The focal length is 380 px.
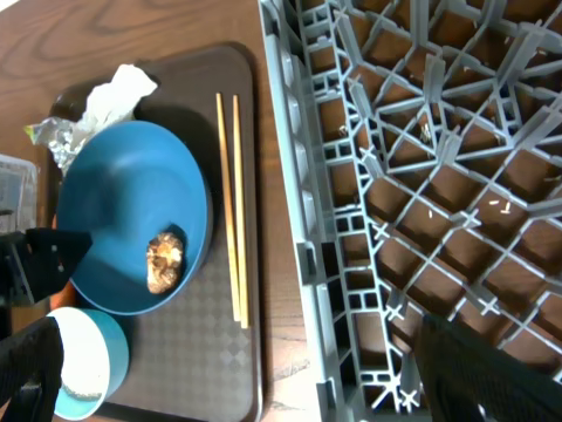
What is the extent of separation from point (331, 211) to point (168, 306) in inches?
8.39

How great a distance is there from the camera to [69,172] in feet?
1.360

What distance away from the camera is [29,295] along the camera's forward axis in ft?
1.046

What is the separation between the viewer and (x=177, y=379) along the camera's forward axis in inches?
15.86

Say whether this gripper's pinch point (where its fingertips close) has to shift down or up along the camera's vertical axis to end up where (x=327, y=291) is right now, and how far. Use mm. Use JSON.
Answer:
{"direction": "down", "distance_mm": 27}

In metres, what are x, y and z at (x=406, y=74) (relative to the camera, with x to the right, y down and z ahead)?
(0.110, -0.120, 0.345)

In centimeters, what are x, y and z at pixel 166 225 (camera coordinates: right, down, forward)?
(-13.0, 1.7, 42.0)

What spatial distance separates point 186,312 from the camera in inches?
15.96

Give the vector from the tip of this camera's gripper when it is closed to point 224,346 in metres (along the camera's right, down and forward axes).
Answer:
(-0.049, 0.105, 0.294)

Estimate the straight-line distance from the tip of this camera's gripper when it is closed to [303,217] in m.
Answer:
0.184

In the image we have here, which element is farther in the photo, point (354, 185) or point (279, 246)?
point (279, 246)

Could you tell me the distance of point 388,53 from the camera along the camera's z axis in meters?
0.353

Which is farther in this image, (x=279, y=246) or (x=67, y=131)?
(x=67, y=131)

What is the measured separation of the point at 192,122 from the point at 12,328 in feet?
1.292

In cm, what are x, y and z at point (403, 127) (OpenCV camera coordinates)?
(10.5, -7.3, 34.1)

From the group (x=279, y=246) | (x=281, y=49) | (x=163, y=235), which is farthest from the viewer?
(x=163, y=235)

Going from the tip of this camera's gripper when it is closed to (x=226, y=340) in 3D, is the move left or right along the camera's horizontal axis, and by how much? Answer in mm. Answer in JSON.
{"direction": "left", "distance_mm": 47}

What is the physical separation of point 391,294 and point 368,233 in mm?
57

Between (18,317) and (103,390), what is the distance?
219 millimetres

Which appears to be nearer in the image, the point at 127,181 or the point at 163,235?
the point at 163,235

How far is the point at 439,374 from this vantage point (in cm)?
8.7

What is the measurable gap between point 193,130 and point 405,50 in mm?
226

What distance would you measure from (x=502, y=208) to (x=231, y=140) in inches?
10.03

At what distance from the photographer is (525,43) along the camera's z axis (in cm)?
26.3

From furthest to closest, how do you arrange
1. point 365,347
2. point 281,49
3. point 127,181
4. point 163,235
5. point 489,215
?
point 127,181, point 163,235, point 365,347, point 489,215, point 281,49

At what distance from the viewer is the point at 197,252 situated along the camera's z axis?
0.394m

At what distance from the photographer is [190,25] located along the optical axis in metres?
0.435
